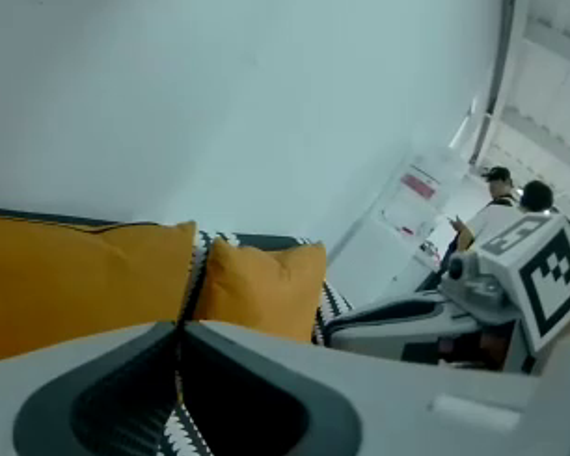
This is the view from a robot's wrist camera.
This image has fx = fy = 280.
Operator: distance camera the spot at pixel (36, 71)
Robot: 20.7 cm
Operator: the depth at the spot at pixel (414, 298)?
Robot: 25.3 cm
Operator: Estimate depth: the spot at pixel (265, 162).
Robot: 66.4 cm
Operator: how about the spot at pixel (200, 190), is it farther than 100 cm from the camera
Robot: nope
